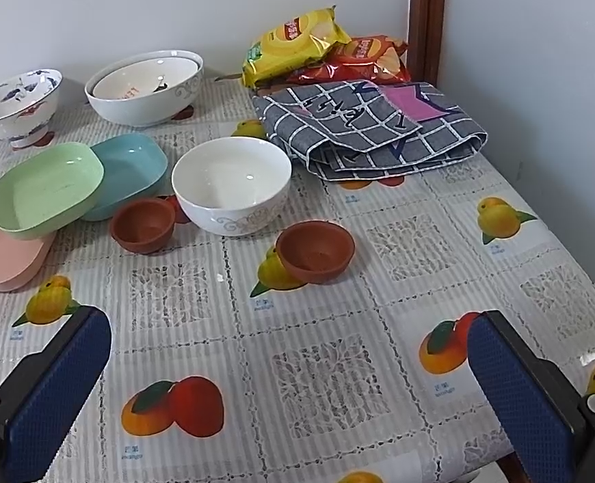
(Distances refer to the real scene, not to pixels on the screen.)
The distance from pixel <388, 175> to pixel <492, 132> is 32 centimeters.
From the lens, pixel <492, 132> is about 68 centimeters away.
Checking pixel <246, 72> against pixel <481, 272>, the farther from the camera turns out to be pixel <246, 72>.
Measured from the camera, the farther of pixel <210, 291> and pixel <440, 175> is pixel <440, 175>.
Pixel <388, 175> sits 49 centimeters from the camera.
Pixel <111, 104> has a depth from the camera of 54 centimeters.
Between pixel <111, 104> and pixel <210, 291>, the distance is 34 centimeters.
